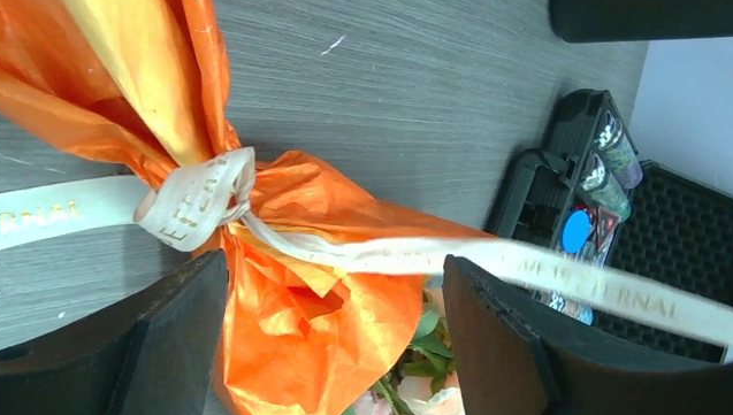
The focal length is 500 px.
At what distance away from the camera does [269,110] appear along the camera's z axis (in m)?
0.298

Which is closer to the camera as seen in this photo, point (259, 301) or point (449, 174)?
point (259, 301)

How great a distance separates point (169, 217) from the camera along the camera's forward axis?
177mm

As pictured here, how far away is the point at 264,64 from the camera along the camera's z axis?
287 mm

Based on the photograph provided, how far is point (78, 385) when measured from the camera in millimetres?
64

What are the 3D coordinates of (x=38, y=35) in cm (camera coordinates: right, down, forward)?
(-12.1, -6.3, 17.4)

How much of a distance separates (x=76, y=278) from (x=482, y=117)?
0.373 m

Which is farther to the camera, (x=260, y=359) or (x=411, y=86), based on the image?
(x=411, y=86)

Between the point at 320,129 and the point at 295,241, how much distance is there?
0.115 m

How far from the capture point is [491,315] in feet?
0.339

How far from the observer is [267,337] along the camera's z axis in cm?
27.5

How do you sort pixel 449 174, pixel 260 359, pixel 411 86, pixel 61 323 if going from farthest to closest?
pixel 449 174 > pixel 411 86 > pixel 260 359 > pixel 61 323

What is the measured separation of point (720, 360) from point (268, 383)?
70.7 centimetres

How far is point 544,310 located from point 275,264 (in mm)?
176

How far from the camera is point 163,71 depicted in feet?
0.580

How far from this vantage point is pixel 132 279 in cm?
25.9

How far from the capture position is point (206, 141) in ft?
0.666

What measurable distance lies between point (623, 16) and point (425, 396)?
405 mm

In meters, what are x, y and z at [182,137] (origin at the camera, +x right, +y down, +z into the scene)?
(-0.073, -0.028, 0.192)

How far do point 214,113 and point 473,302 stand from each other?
130 millimetres

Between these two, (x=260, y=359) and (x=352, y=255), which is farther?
(x=260, y=359)

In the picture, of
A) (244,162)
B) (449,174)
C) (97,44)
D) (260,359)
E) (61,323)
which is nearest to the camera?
(97,44)

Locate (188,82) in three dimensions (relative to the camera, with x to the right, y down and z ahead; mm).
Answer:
(-69, -49, 188)
